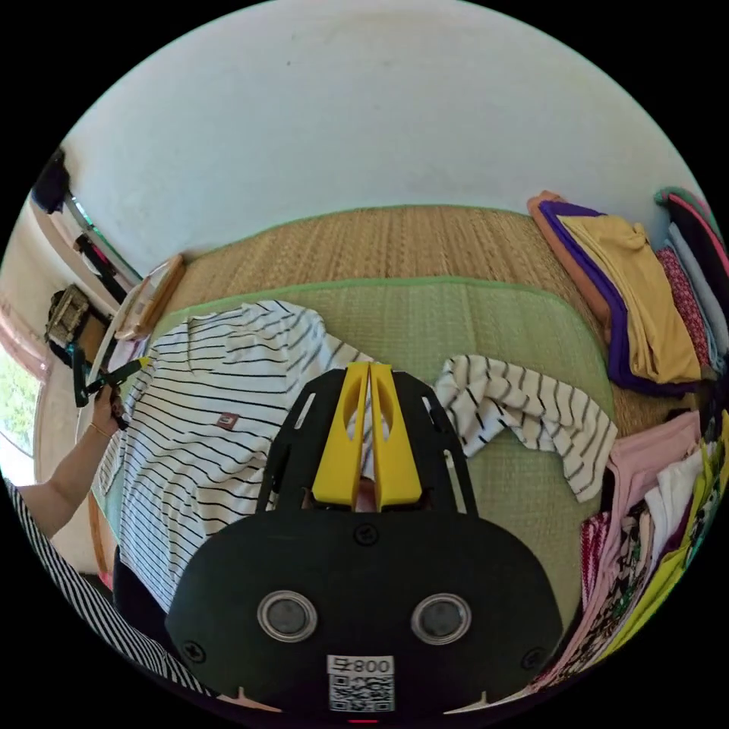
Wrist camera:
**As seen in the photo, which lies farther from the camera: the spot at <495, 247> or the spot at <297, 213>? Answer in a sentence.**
That would be the spot at <297, 213>.

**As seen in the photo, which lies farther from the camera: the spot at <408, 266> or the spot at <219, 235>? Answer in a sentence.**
That would be the spot at <219, 235>.

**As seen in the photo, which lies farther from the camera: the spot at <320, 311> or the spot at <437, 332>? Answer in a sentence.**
That would be the spot at <320, 311>.

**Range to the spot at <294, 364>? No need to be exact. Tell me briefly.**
Depth: 268 mm.

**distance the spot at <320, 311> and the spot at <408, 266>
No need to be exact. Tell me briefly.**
roughly 155 mm

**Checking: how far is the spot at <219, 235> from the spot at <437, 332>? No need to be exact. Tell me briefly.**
Around 692 mm, point to point.

